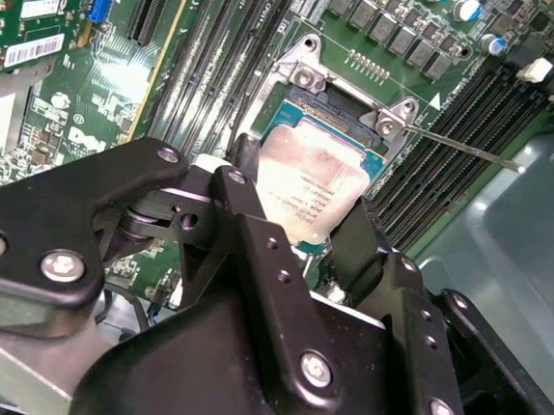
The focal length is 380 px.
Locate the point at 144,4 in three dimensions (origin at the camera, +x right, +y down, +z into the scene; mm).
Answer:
(-55, -84, 158)

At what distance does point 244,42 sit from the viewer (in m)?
0.171

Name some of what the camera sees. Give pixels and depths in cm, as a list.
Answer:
- thin lever (467, 151): 19.1 cm
- cpu (315, 177): 14.2 cm

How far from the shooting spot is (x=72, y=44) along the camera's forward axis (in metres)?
0.156

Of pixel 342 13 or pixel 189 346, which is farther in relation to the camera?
pixel 342 13

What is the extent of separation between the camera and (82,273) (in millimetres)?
61

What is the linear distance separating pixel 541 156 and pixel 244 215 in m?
0.169

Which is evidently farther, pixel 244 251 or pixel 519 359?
pixel 519 359

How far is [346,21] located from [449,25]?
0.045 meters

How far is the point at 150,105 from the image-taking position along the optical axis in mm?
184

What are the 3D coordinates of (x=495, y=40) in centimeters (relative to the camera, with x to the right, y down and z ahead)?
(9.3, -7.1, 16.3)

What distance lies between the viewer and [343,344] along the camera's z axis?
79 mm

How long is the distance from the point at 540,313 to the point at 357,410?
0.403 feet

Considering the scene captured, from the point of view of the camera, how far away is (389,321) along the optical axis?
0.094 meters

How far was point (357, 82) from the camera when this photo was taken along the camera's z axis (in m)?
0.180

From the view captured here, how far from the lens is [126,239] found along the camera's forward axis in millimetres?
98

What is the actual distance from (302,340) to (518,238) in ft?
0.507

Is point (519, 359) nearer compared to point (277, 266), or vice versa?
point (277, 266)
